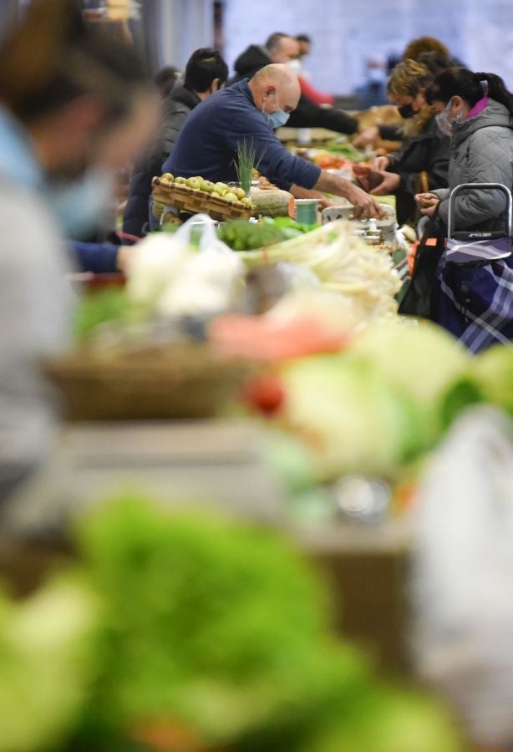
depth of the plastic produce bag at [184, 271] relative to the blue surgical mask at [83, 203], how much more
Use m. 0.65
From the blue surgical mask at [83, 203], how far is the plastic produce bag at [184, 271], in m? 0.69
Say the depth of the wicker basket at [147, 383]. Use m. 3.49
